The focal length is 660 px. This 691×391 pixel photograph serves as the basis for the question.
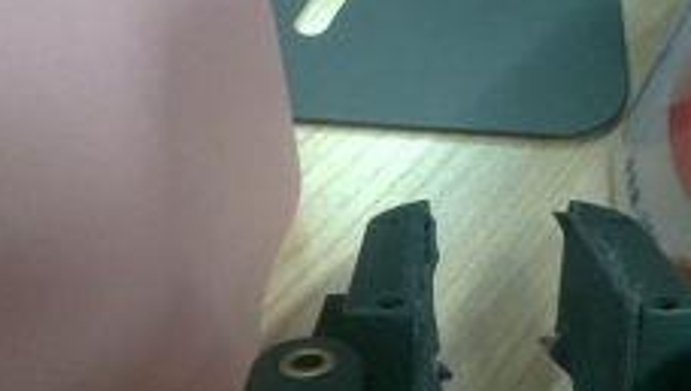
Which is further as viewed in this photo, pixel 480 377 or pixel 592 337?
pixel 480 377

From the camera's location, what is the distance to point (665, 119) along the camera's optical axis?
0.329 feet

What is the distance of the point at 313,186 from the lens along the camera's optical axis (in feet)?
0.437

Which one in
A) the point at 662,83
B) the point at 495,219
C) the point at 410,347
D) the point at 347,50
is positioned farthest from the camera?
the point at 347,50

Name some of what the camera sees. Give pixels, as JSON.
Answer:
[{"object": "pale pink bottle", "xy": [19, 162]}]

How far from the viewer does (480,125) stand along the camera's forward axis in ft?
0.446

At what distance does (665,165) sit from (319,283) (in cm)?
6.4

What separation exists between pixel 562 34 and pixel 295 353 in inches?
4.24

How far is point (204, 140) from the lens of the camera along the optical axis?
70 mm

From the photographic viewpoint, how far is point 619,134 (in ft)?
0.429

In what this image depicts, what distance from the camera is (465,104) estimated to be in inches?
5.47

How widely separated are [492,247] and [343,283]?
0.095ft

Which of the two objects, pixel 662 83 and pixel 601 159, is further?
pixel 601 159

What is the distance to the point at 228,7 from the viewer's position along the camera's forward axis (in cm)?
7.2

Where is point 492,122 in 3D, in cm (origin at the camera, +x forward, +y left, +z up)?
(13.6, -3.1, 1.5)

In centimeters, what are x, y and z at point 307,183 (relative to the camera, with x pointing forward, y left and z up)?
(13.4, 0.7, 0.2)

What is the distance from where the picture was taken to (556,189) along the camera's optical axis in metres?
0.129

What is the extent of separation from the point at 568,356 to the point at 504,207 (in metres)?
0.042
